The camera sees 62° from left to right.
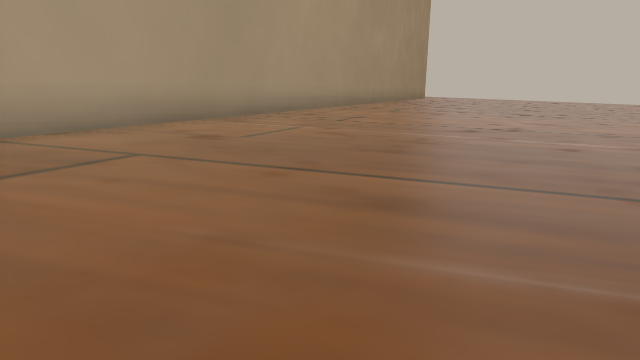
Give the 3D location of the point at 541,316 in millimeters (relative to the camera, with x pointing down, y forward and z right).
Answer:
(31, 122, 51)

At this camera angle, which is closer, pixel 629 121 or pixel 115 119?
pixel 115 119

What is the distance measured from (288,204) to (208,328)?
11.7 centimetres

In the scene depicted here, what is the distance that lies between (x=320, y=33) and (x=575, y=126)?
0.50 m

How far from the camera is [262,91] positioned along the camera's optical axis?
2.730ft

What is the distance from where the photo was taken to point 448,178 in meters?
0.30

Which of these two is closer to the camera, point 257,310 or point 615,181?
point 257,310

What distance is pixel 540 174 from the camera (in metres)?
0.33

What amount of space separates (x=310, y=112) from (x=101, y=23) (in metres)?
0.45

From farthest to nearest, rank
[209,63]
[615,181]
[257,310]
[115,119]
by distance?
[209,63] → [115,119] → [615,181] → [257,310]

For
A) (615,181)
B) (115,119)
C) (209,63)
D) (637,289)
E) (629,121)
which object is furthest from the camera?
(629,121)

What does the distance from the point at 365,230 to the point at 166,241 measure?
68 millimetres

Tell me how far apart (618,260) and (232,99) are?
636 millimetres

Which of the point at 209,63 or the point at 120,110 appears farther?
the point at 209,63

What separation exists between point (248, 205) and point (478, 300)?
0.12 metres

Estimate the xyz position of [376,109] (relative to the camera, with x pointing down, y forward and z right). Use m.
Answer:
(-0.145, 1.105, 0.117)

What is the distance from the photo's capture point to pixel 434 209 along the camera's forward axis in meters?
0.23

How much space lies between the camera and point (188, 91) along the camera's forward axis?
2.127 ft

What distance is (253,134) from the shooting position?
0.51m

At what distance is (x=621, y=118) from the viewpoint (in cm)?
106.1

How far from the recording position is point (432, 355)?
103 mm

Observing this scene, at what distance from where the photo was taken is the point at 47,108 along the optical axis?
0.46 meters

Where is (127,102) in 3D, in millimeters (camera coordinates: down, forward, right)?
(-80, 550, -198)
